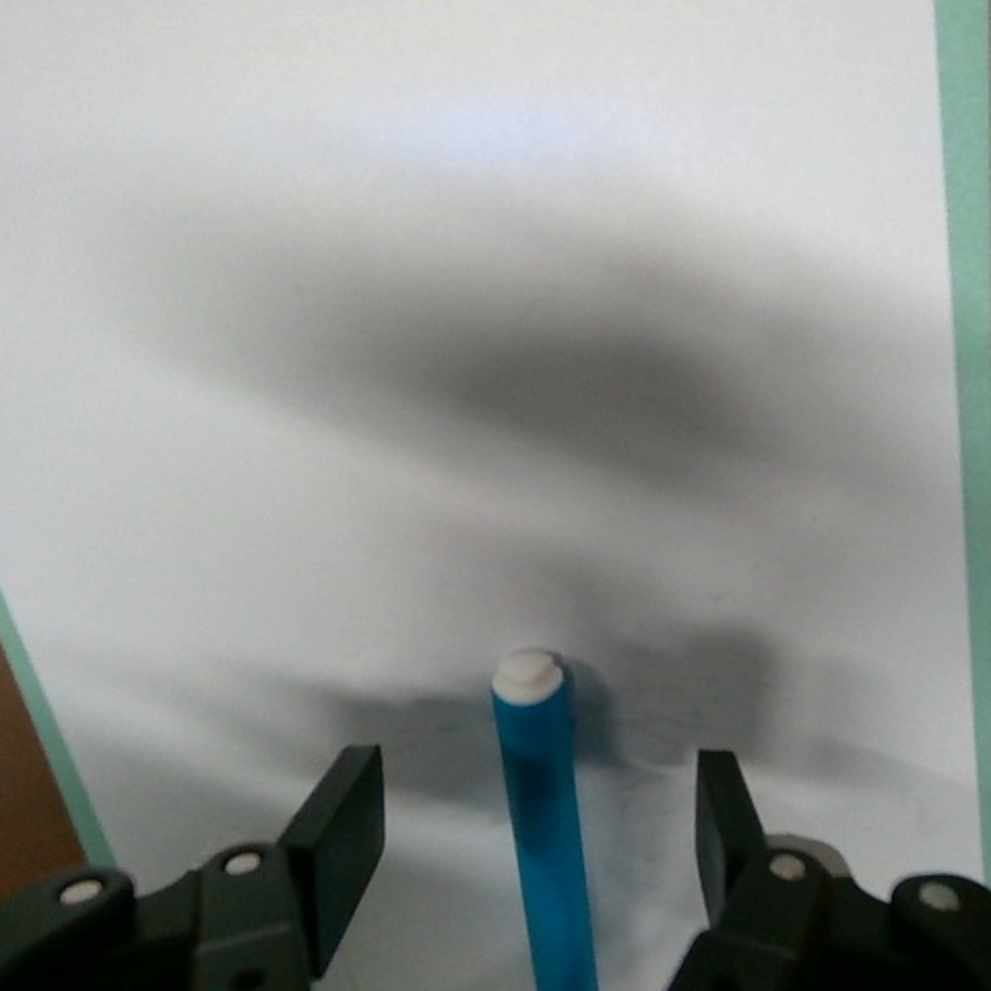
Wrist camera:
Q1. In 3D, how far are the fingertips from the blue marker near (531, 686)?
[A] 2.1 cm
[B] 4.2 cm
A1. [A] 2.1 cm

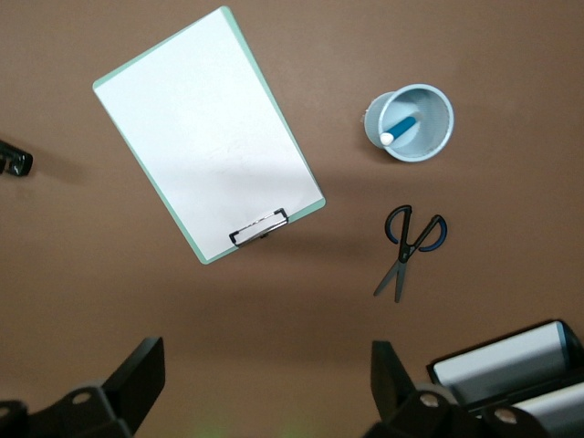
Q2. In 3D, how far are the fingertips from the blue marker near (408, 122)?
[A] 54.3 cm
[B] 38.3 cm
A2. [B] 38.3 cm

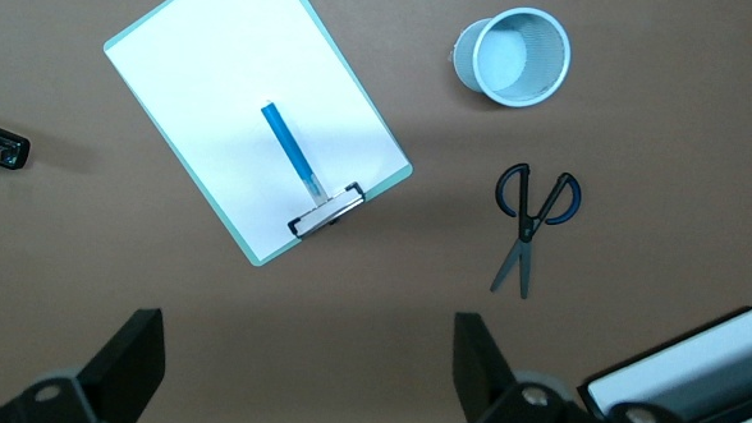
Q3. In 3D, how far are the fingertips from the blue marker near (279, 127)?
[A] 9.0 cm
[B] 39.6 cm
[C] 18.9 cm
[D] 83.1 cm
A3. [B] 39.6 cm

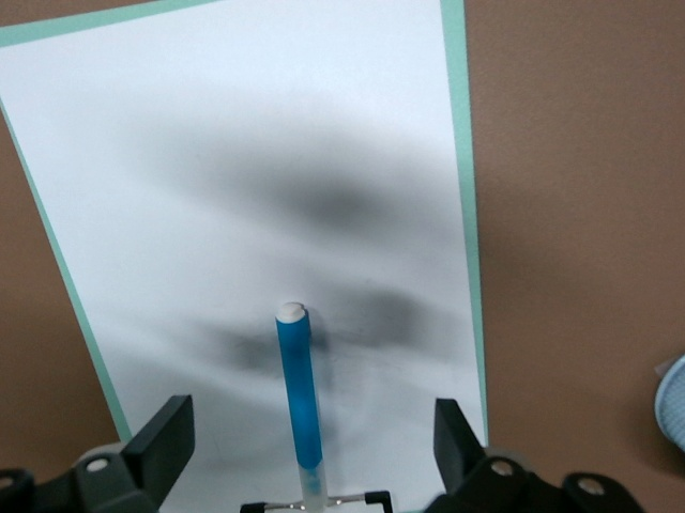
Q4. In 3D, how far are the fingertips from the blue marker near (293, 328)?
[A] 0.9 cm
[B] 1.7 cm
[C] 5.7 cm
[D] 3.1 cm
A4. [C] 5.7 cm

